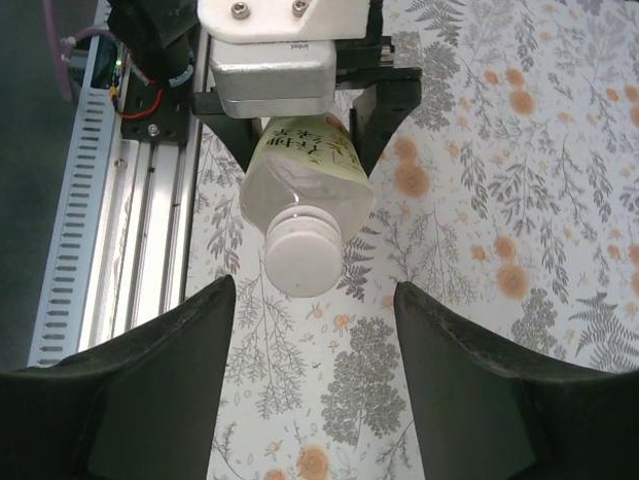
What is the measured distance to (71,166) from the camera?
0.426 meters

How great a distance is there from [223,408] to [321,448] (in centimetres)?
10.5

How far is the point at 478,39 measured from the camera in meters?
0.585

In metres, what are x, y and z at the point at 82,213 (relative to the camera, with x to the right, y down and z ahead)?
(-0.245, -0.027, 0.415)

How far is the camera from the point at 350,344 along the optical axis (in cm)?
43.3

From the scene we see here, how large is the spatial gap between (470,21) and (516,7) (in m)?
0.091

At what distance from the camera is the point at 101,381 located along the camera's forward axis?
0.199ft

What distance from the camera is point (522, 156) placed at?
1.783 ft

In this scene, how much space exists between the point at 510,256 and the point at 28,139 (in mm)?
565

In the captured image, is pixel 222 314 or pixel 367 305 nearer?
pixel 222 314

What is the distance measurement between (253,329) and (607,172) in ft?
1.740

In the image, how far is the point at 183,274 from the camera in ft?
1.377

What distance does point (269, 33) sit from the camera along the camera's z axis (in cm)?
12.9

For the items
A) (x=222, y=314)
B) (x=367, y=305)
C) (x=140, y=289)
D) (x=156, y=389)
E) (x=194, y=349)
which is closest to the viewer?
(x=156, y=389)

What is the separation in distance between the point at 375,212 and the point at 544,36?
0.417 meters

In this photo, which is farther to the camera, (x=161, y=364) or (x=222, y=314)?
(x=222, y=314)

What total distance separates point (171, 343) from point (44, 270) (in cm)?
38.9

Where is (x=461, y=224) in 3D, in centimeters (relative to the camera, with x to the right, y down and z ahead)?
(17.5, -2.0, 49.8)

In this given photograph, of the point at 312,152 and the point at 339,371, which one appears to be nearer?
the point at 312,152

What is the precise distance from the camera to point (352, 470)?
0.401 m

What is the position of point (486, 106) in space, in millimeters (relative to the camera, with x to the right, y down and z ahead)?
(230, -184, 554)

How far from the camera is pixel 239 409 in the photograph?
1.297 feet

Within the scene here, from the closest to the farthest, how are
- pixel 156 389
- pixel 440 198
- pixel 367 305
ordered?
pixel 156 389 < pixel 367 305 < pixel 440 198
